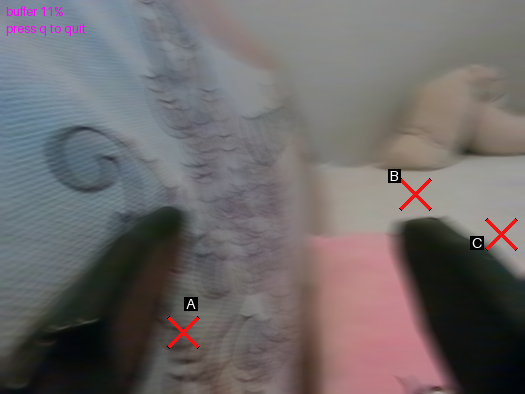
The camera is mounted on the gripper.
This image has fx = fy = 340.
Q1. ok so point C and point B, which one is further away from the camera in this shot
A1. point B

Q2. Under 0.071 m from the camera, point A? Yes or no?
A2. no

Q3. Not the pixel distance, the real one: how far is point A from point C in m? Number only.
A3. 0.700

